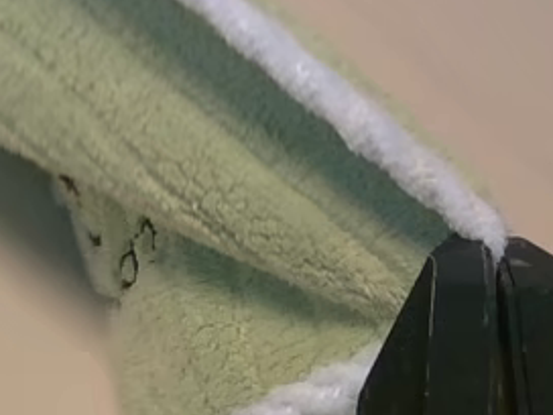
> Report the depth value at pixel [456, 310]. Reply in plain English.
3.8 inches or so.
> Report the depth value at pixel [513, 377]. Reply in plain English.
3.4 inches or so.
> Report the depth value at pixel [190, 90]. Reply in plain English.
6.2 inches or so.
